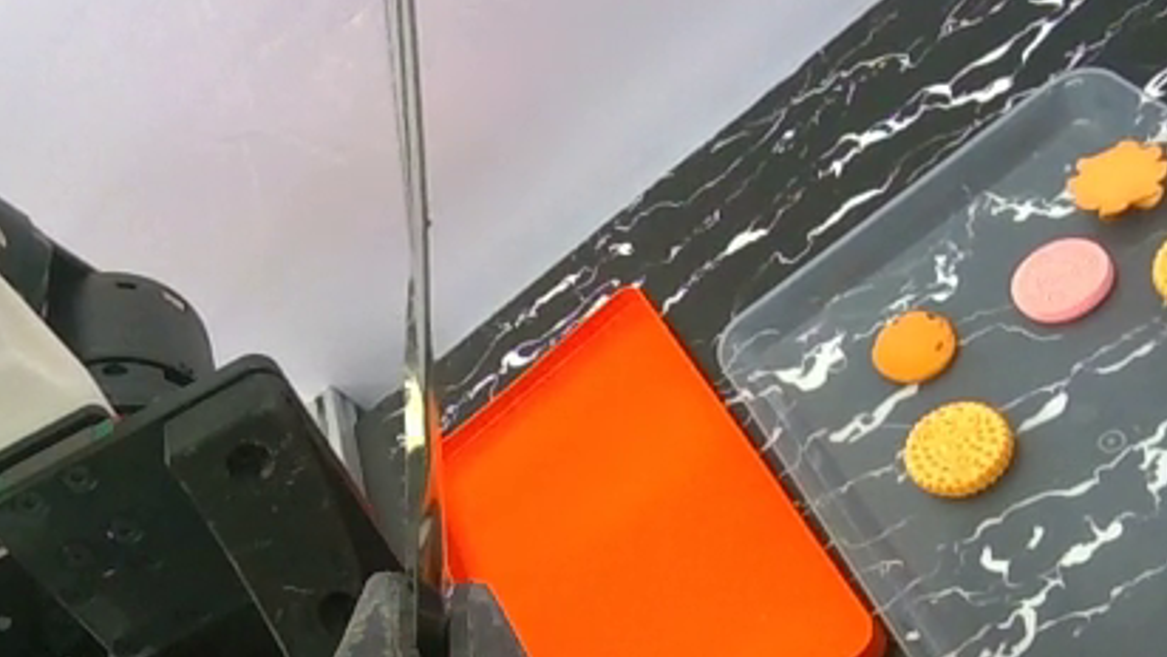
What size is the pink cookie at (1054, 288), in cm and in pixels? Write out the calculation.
Actual size: about 4.5 cm
Endpoints: (1027, 316), (1097, 246)
Size in the image = sqrt((1097 - 1027)^2 + (316 - 246)^2) = 99 px
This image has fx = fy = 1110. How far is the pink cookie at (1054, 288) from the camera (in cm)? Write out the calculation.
Depth = focal length * actual size / size in the image = 1110 * 4.5 / 99 = 50.5 cm
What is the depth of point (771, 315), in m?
0.644
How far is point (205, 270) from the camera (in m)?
0.855
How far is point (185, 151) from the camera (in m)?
0.788
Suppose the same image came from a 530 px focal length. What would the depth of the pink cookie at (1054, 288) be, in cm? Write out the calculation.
Depth = focal length * actual size / size in the image = 530 * 4.5 / 99 = 24.1 cm
